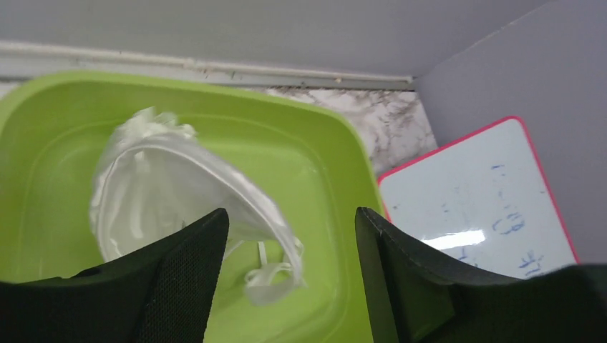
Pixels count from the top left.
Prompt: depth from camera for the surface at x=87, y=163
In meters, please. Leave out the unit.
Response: 0.265

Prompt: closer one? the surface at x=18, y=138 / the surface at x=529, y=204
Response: surface at x=18, y=138

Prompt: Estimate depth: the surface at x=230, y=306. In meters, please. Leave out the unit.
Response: 0.314

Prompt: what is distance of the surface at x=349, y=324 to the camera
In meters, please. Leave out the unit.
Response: 0.363

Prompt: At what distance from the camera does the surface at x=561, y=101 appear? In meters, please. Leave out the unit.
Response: 0.574

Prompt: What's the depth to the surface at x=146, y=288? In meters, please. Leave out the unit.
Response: 0.071

